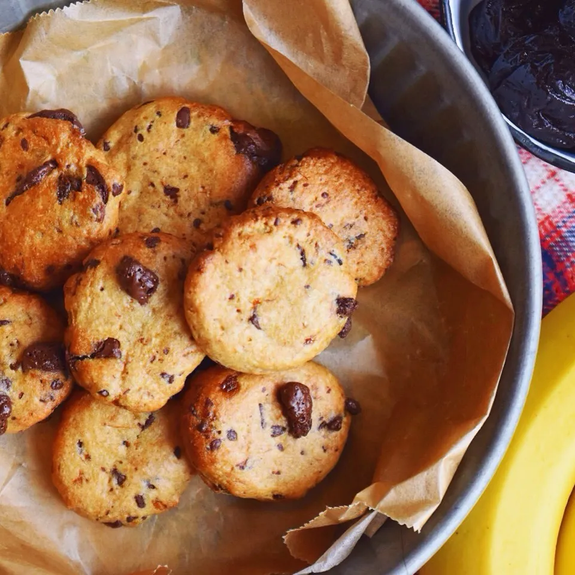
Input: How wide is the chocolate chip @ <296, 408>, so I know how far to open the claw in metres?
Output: 0.010 meters.
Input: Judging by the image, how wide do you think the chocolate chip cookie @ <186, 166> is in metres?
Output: 0.058 meters.
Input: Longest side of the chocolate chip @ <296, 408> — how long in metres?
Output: 0.019 meters.
